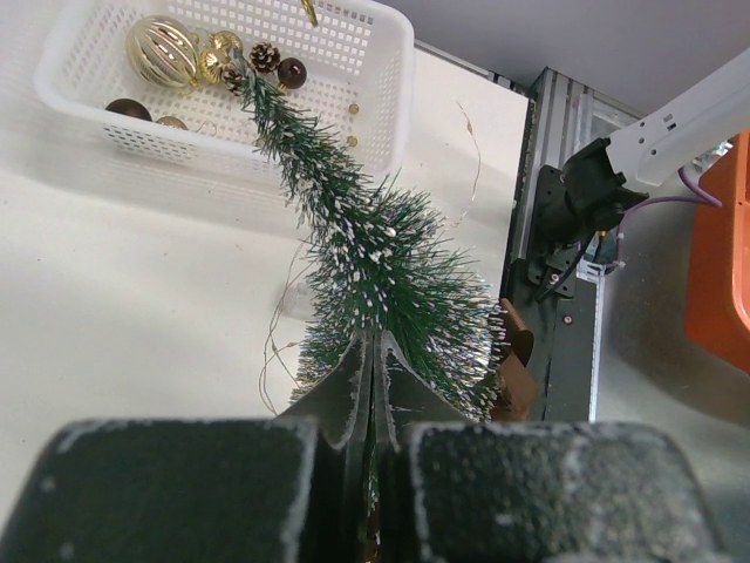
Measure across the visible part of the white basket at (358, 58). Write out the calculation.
Real span: about 36.0 cm
Edge pixels: (38, 91), (411, 91)
Apparent span = 411 - 38 = 373 px
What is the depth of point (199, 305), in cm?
47.1
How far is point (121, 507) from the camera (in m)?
0.03
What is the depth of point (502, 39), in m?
0.73
